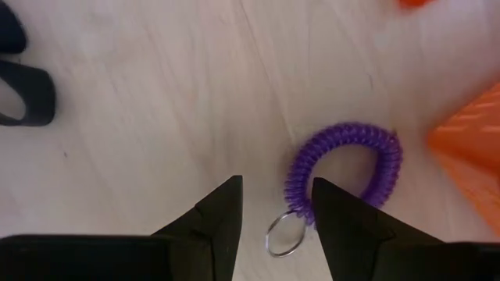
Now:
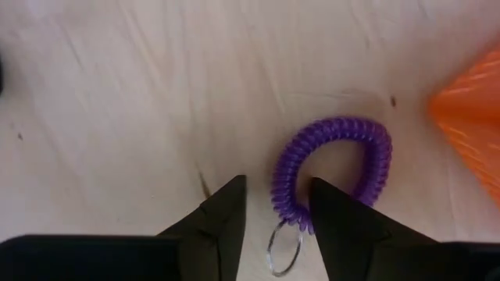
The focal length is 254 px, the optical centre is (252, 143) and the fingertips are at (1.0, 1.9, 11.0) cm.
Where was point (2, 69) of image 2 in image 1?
[56, 99]
